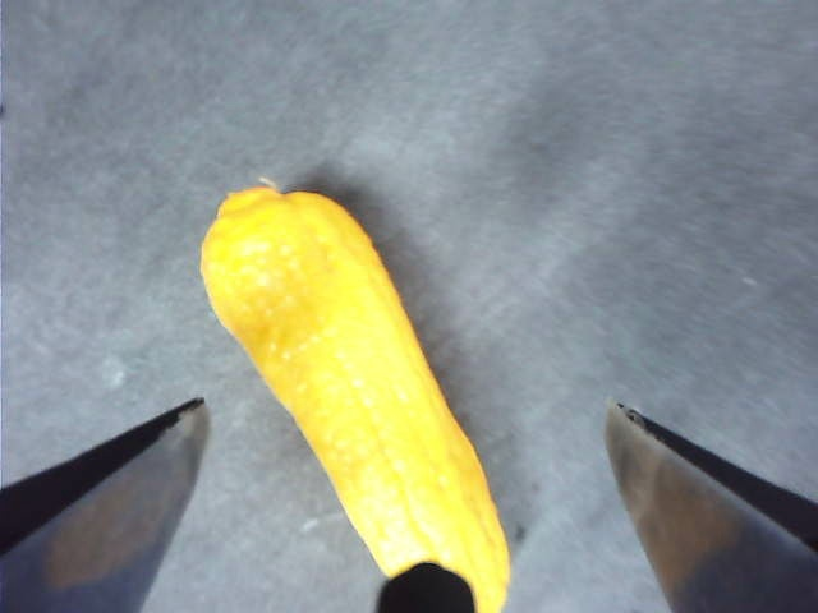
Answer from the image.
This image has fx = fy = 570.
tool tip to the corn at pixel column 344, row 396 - 0.021 m
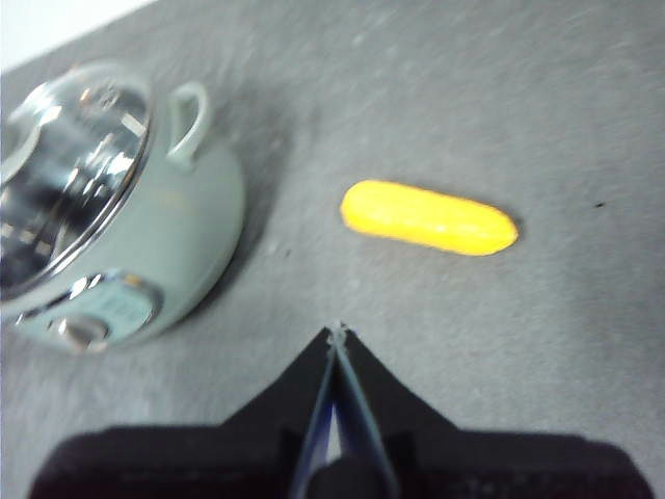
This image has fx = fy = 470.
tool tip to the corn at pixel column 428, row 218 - 0.218 m
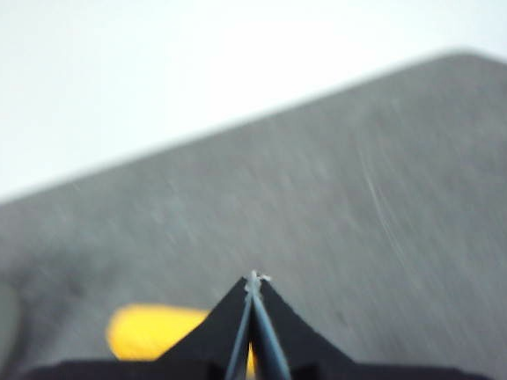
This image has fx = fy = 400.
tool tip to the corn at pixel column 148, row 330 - 0.203 m
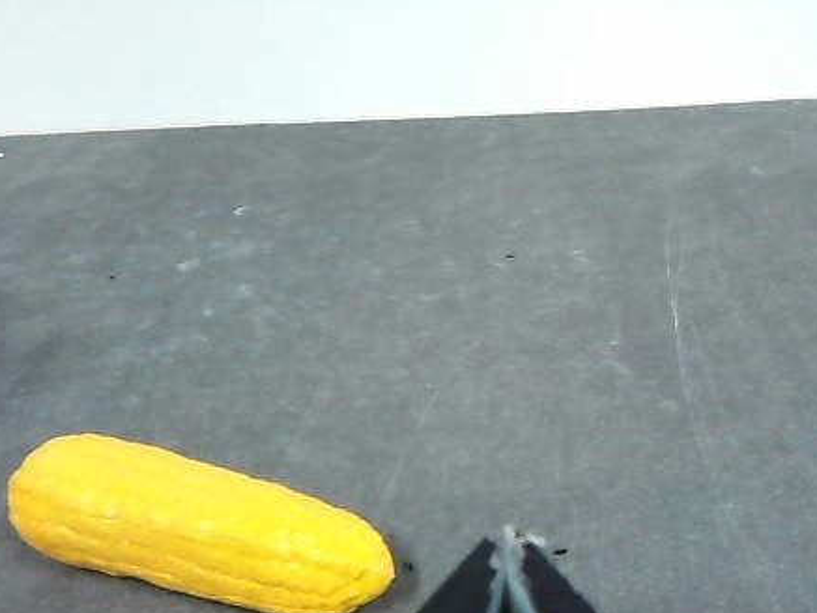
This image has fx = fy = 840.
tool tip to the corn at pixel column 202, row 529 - 0.161 m
